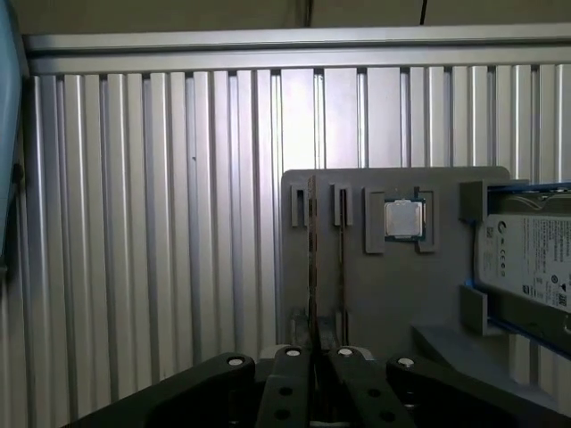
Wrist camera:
What's the camera's distance to the processor chip in m? 0.305 m.
Find the true width of the processor chip. Answer in m. 0.032 m.
